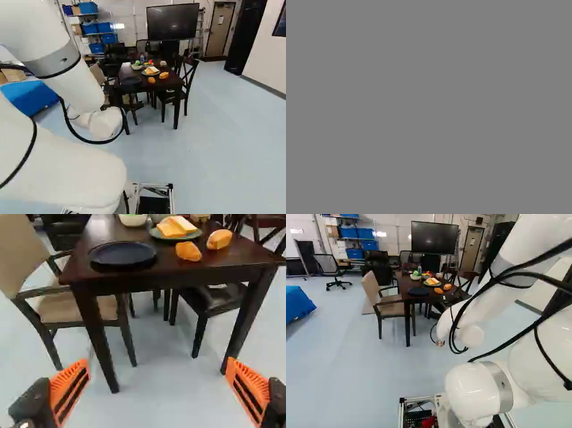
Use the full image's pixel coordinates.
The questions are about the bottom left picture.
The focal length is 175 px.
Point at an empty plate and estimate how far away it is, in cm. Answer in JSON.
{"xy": [122, 253], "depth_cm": 65.4}
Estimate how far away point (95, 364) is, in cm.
109.9
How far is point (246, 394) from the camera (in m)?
0.144
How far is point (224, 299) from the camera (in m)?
0.982
